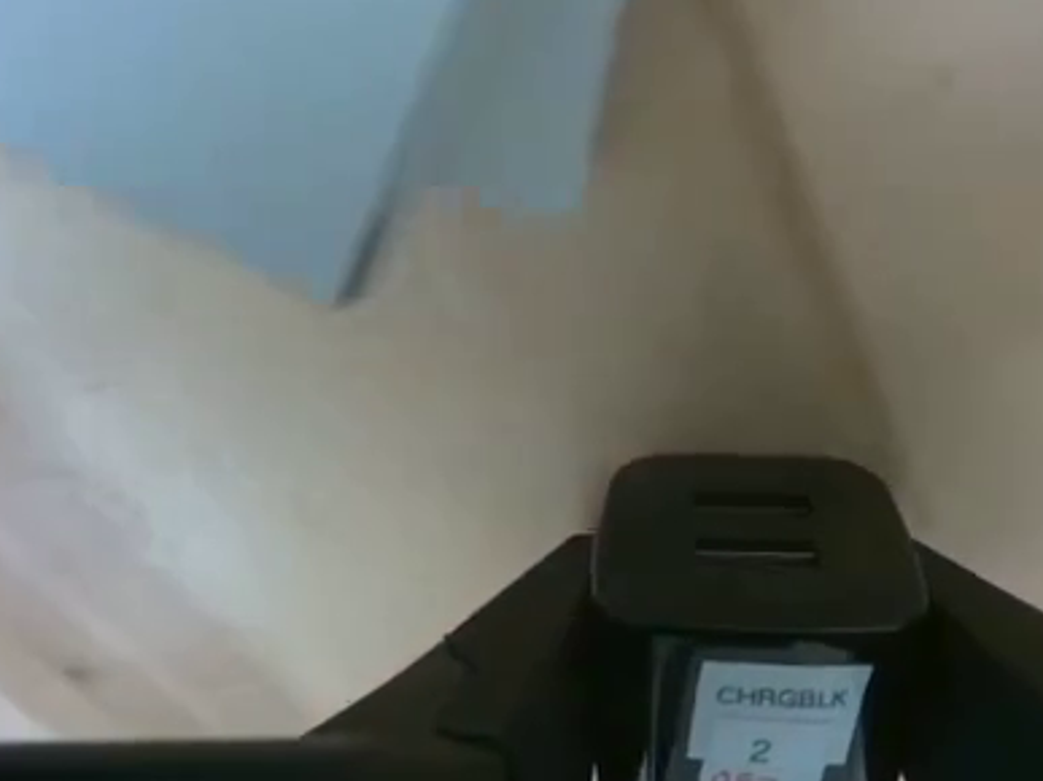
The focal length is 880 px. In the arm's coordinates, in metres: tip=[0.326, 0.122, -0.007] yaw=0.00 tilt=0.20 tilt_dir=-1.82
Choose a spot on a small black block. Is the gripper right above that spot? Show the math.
Small black block: at (761, 574)
Going straight down, the gripper lands at: (738, 564)
Gap right in the picture ≈ 0.001 m
Gap up in the picture ≈ 0.017 m
Picture right, in the arm's axes = (cos(yaw), sin(yaw)) = (cos(0.00), sin(0.00)) = (1.000, 0.000)
Picture up, in the arm's axes = (-sin(yaw), cos(yaw)) = (0.000, 1.000)
Move = gap right × picture right + gap up × picture up = 0.001 × (1.000, 0.000) + 0.017 × (0.000, 1.000) = (0.001, 0.017) m
New position = tip + move = (0.326, 0.122) + (0.001, 0.017) = (0.327, 0.139) m
Length of the move = √(0.001² + 0.017²) = 0.017 m
Lined up (within 0.02 m)? 0.017 < 0.02, so yes
